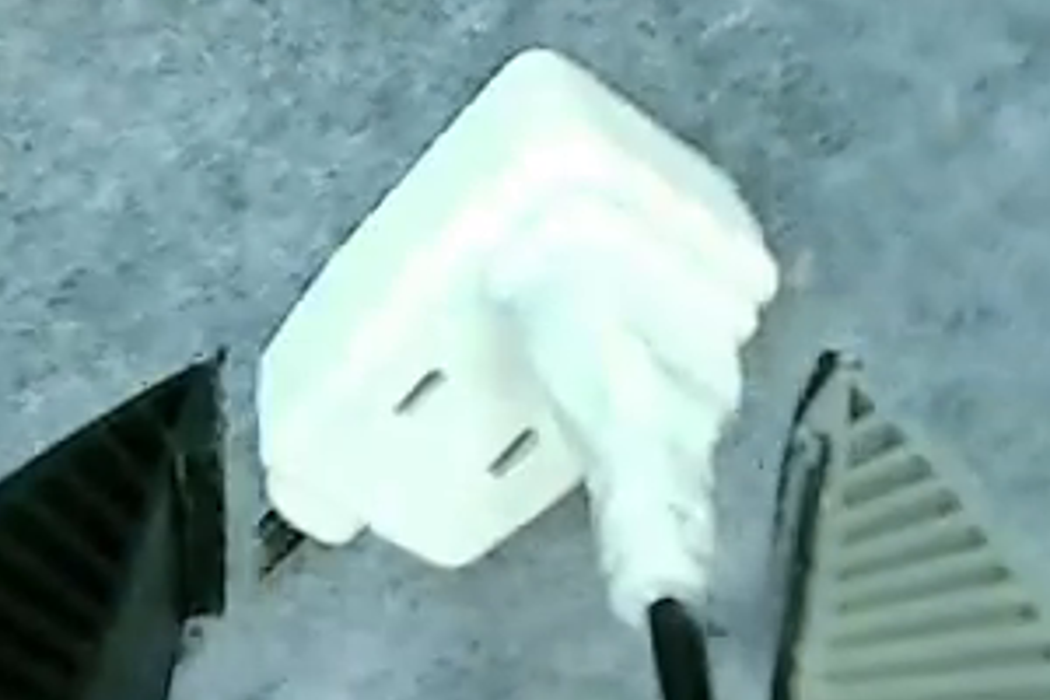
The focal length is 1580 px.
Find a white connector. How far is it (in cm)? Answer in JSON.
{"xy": [530, 330], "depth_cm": 14.3}
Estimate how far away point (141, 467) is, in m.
0.119
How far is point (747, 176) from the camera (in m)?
0.162
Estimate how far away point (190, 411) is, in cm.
12.7
